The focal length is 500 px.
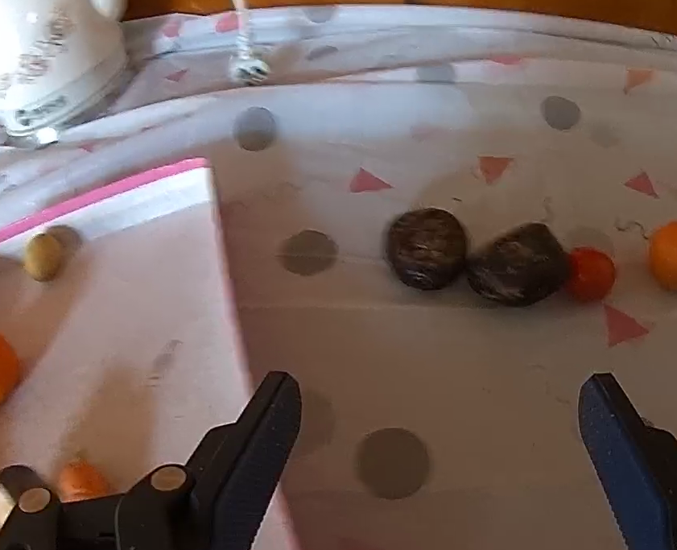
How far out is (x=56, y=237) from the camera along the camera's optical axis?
27.8 centimetres

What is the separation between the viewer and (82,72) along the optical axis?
14.92 inches

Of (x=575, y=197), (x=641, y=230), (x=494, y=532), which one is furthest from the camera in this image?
(x=575, y=197)

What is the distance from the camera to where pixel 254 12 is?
1.431 feet

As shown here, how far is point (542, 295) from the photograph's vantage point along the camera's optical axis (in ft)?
0.70

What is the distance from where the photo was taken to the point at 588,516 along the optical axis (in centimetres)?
16.1

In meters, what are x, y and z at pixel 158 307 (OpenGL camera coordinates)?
(-0.096, -0.018, -0.251)

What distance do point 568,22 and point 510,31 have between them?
0.06 m

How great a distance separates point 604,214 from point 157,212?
0.911ft

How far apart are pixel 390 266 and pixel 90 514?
7.49 inches

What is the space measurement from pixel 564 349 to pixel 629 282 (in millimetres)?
62

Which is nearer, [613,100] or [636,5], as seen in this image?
[613,100]

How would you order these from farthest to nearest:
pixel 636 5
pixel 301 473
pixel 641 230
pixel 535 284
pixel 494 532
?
pixel 636 5
pixel 641 230
pixel 535 284
pixel 301 473
pixel 494 532

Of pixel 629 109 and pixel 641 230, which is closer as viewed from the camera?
pixel 641 230

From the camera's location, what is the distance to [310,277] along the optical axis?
0.26 meters

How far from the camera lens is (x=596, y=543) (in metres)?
0.15

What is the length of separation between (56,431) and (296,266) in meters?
0.15

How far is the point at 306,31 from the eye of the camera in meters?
0.44

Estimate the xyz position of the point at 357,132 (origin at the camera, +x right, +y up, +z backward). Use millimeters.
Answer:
(11, 97, -331)

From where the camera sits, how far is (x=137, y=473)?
0.634 feet

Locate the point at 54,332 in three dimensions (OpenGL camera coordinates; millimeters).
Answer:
(-165, -34, -249)

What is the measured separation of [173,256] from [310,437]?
0.436 ft

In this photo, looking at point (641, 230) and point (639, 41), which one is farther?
point (639, 41)
